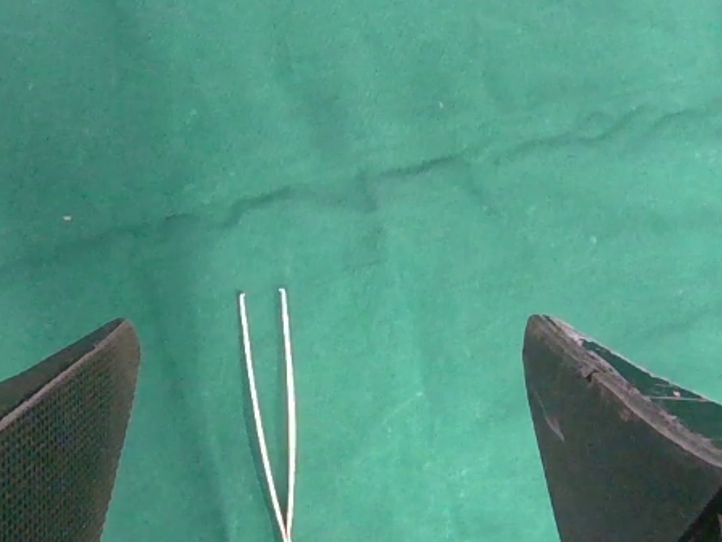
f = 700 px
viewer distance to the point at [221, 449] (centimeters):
29.4
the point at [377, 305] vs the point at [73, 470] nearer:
point at [73, 470]
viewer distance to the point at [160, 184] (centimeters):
27.1
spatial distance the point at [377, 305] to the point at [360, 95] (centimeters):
8.7
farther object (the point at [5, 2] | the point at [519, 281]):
point at [519, 281]
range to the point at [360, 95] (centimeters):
28.0
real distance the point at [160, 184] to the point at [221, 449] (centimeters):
11.3
